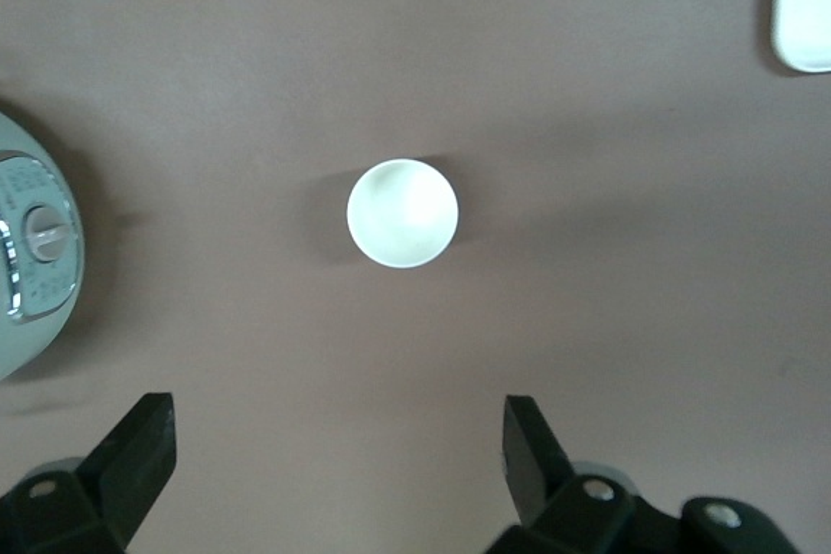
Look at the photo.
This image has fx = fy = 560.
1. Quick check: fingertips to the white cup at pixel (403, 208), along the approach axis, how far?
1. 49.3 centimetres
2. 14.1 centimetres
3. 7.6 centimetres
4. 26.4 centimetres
4.
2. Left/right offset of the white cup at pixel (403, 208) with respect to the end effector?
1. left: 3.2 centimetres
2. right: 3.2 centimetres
2.
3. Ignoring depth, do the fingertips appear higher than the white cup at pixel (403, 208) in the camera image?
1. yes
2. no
2.
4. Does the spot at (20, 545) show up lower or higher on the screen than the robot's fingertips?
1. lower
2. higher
1.
